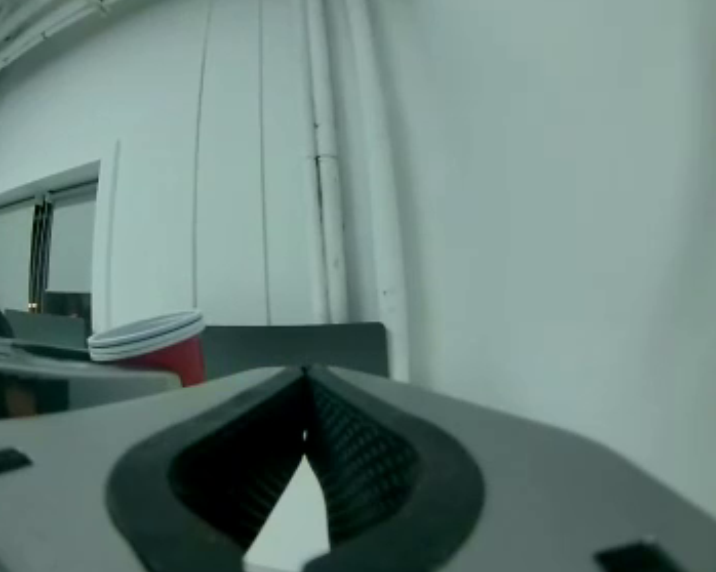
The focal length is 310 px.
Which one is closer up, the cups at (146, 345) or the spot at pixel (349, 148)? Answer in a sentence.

Between the cups at (146, 345) and the spot at pixel (349, 148), the one closer to the camera is the cups at (146, 345).

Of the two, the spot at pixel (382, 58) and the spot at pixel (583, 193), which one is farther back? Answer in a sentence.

Looking at the spot at pixel (382, 58) and the spot at pixel (583, 193), the one further back is the spot at pixel (382, 58).

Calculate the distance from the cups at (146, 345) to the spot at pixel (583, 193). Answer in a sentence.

A string stretched from the cups at (146, 345) to the spot at pixel (583, 193) would measure 52.2 cm.

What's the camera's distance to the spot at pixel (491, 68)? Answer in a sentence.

Seen from the camera, the spot at pixel (491, 68) lies at a depth of 56.2 cm.

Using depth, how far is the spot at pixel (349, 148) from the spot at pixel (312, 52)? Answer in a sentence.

The distance separating the spot at pixel (349, 148) and the spot at pixel (312, 52) is roughly 41.9 cm.

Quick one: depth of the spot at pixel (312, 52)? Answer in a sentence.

From the lens, the spot at pixel (312, 52) is about 94.4 cm away.

